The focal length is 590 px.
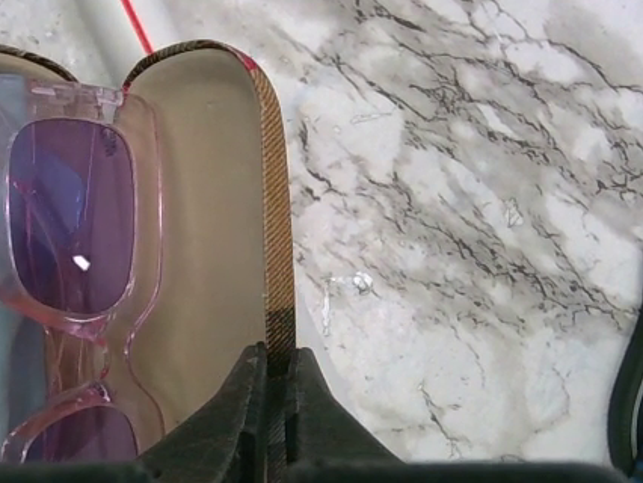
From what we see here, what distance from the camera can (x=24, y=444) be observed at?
0.14m

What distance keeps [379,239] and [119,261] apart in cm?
10.5

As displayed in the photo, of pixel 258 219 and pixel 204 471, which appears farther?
pixel 258 219

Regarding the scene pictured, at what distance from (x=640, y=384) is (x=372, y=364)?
0.12m

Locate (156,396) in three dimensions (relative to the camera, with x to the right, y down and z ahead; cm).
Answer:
(-4.6, 4.3, 16.1)

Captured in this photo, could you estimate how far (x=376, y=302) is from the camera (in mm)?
228

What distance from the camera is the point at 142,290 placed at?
0.16 m

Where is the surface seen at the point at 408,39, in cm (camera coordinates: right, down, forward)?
(3.3, -7.6, 23.0)

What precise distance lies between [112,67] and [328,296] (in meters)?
0.11

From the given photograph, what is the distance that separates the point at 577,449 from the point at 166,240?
0.20 m

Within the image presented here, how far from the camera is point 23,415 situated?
0.450 feet

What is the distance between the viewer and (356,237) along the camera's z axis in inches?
8.89

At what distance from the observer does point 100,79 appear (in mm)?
202

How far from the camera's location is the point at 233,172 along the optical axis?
0.15 m

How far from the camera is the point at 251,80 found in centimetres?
14.2

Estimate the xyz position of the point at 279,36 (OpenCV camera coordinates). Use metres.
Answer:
(-0.015, -0.073, 0.218)

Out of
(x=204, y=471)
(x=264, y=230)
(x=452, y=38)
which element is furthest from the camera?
(x=452, y=38)

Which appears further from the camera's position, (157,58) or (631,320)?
(631,320)

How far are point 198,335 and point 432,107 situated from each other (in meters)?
0.13

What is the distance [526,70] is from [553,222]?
0.204 feet

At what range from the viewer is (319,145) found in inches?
8.73

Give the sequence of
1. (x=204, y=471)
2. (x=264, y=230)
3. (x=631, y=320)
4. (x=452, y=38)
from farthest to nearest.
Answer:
1. (x=631, y=320)
2. (x=452, y=38)
3. (x=264, y=230)
4. (x=204, y=471)

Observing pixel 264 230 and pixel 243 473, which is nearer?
pixel 243 473
